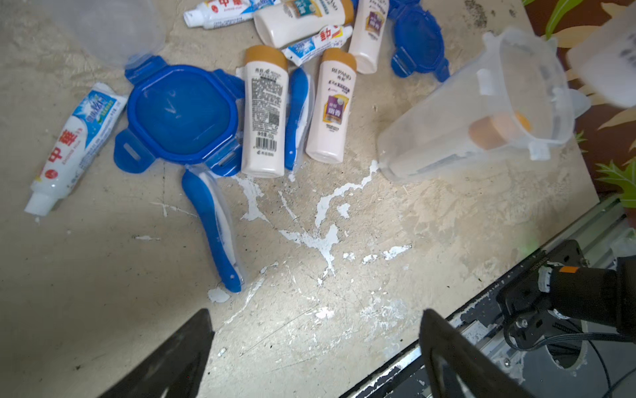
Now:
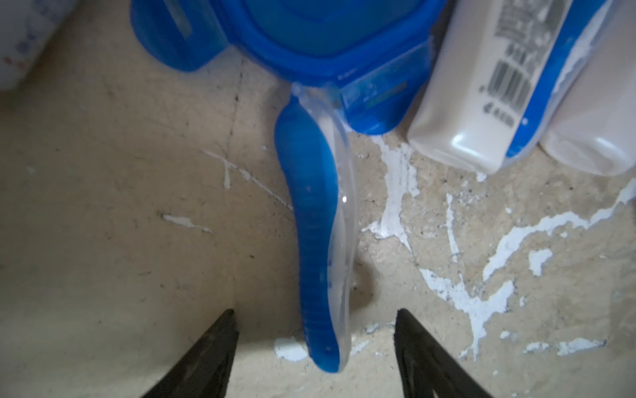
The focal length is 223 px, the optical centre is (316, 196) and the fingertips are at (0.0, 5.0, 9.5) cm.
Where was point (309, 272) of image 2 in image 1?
[212, 240]
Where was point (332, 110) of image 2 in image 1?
[205, 170]
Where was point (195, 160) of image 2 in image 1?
[148, 208]
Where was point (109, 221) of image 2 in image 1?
[108, 246]
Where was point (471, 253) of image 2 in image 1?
[304, 216]
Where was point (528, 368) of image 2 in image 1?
[372, 273]
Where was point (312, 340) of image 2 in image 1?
[222, 275]
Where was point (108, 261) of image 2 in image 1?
[108, 267]
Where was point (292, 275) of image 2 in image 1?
[208, 251]
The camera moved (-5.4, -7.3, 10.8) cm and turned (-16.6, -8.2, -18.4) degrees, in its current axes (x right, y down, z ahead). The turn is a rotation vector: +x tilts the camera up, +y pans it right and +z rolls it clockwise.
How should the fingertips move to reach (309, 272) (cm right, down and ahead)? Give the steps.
In image 1: (212, 240)
Lens distortion: small
With the camera's turn undone = (212, 240) rotated by (16.6, 8.2, 18.4) degrees = (250, 147)
Shift in y = 147 - 272 = -125 px
Pixels from centre = 147 - 196 = -49 px
Depth = (focal length * move down - pixels from centre * move ahead) / shift = (223 * (-7.3) - (-49) * 10.8) / (-125) = (-1627.9 - (-529.2)) / (-125) = -1098.7 / (-125) = 8.8 cm
Right of the camera: about -0.2 cm
Down from the camera: about 2.8 cm
From the fingertips = (right, down, depth) - fingertips = (-0.2, 2.8, 8.8) - (0.0, 5.0, 9.5) = (-0.2, -2.2, -0.7) cm
Between the fingers? no
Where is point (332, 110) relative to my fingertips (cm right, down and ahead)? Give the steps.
In image 1: (205, 170)
Lens distortion: small
With the camera's turn undone = (205, 170) rotated by (16.6, 8.2, 18.4) degrees = (258, 73)
Shift in x = 258 - 332 = -74 px
Pixels from centre = 258 - 316 = -58 px
Depth = (focal length * move right - pixels from centre * move ahead) / shift = (223 * (-5.4) - (-58) * 10.8) / (-74) = (-1204.2 - (-626.4)) / (-74) = -577.8 / (-74) = 7.8 cm
Right of the camera: about 0.6 cm
Down from the camera: about -2.8 cm
From the fingertips = (right, down, depth) - fingertips = (0.6, -2.8, 7.8) - (0.0, 5.0, 9.5) = (0.6, -7.8, -1.7) cm
Between the fingers? no
